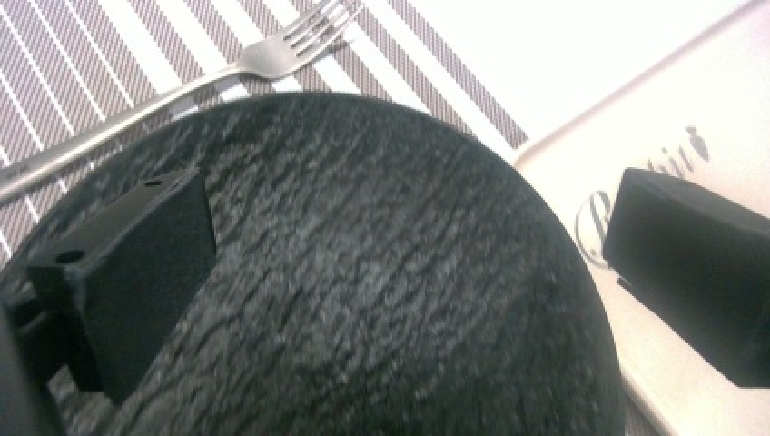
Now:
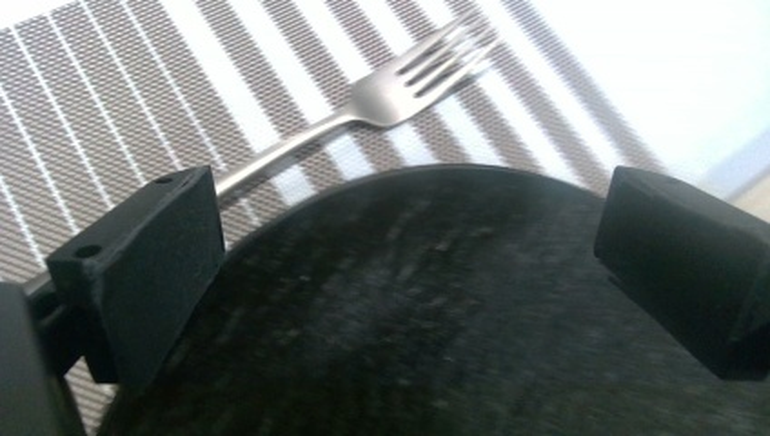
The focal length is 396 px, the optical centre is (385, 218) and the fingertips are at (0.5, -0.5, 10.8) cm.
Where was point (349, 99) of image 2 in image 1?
[242, 56]
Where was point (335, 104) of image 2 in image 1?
[229, 59]
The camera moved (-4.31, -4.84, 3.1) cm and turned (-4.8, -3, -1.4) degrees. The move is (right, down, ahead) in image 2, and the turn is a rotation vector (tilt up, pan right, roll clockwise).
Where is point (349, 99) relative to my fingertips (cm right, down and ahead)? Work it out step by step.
Match in image 1: (242, 56)
Lens distortion: small
Without the rotation = (242, 56) rotated by (4.8, 3, 1.4) degrees = (264, 16)
Parallax in x = 264 - 349 = -85 px
Pixels from centre = 264 - 385 = -121 px
Depth = (focal length * move right - pixels from centre * move ahead) / parallax = (396 * (-4.31) - (-121) * 3.1) / (-85) = (-1706.76 - (-375.1)) / (-85) = -1331.66 / (-85) = 15.7 cm
Right of the camera = (x - centre x) * depth / focal length = (349 - 385) * 15.7 / 396 = -1.4 cm
Down from the camera = (y - centre y) * depth / focal length = (99 - 218) * 15.7 / 396 = -4.7 cm
From the fingertips = (right, down, depth) - fingertips = (-1.4, -4.7, 15.7) - (0.5, -0.5, 10.8) = (-1.9, -4.2, 4.9) cm
Would closing now pinch that exact spot? no
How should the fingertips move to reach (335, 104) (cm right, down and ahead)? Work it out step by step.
Match in image 1: (229, 59)
Lens distortion: small
Without the rotation = (229, 59) rotated by (4.8, 3, 1.4) degrees = (251, 19)
Parallax in y = 19 - 104 = -85 px
Pixels from centre = 19 - 218 = -199 px
Depth = (focal length * move down - pixels from centre * move ahead) / parallax = (396 * (-4.84) - (-199) * 3.1) / (-85) = (-1916.64 - (-616.9)) / (-85) = -1299.74 / (-85) = 15.3 cm
Right of the camera = (x - centre x) * depth / focal length = (335 - 385) * 15.3 / 396 = -1.9 cm
Down from the camera = (y - centre y) * depth / focal length = (104 - 218) * 15.3 / 396 = -4.4 cm
From the fingertips = (right, down, depth) - fingertips = (-1.9, -4.4, 15.3) - (0.5, -0.5, 10.8) = (-2.4, -3.9, 4.5) cm
Would closing now pinch that exact spot? no
